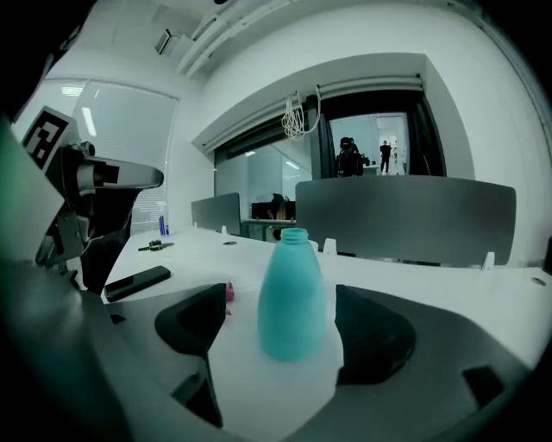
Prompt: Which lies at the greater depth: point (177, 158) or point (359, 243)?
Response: Of point (177, 158) and point (359, 243), the one with the larger depth is point (177, 158).

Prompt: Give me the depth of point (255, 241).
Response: The camera sees point (255, 241) at a depth of 25.0 inches.

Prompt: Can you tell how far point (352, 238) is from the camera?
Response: The distance from the camera to point (352, 238) is 14.4 inches.

